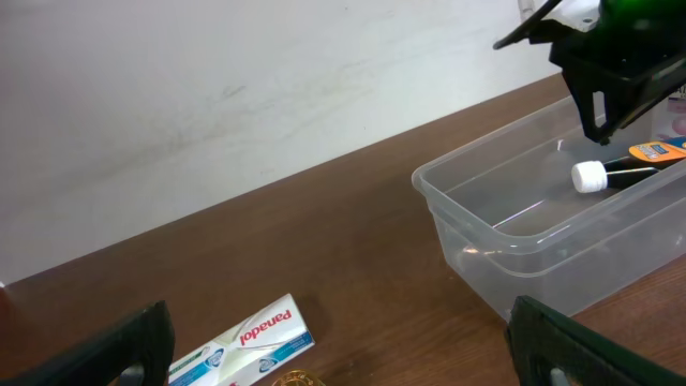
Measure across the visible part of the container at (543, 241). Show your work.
Physical size ≈ 15.7 cm
Opposite edges: (522, 118), (606, 296)
Size in the image = √((606 − 522)² + (296 − 118)²) = 197 px
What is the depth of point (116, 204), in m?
0.59
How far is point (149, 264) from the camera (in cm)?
52.0
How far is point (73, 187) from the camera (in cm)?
56.2
